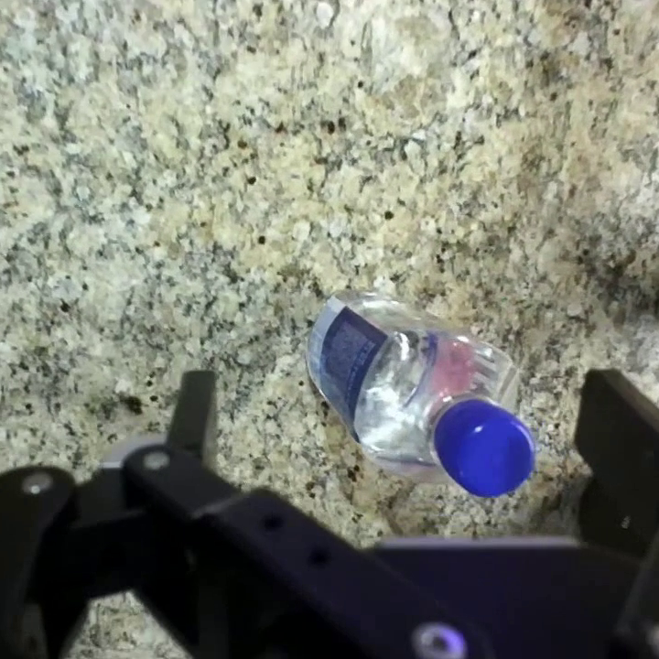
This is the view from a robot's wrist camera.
Can you tell me if the blue cap at (481, 436) is narrow enough for a gripper that opens to 1.7 centimeters?
Answer: no
To get the blue cap at (481, 436) to the horizontal middle of the wrist-camera image, which way does it need to be moved sideways?
Answer: left
